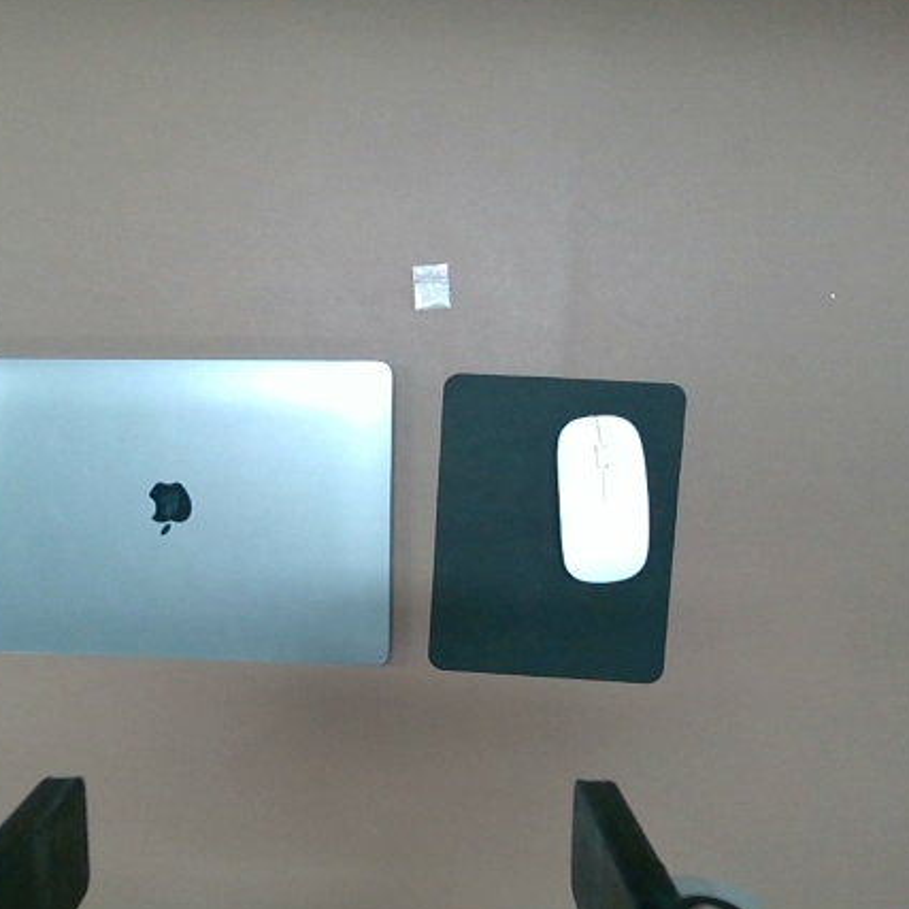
The silver laptop vs the white mouse: smaller in real life is the white mouse.
Since the white mouse won't move, the small pale scrap must go to the right in the image to meet it.
The horizontal direction the silver laptop must move in the image to reach the white mouse is right.
The way the silver laptop must go, vertically in the frame, to land at the small pale scrap is up.
For the white mouse versus the small pale scrap in the camera frame, the vertical direction is down.
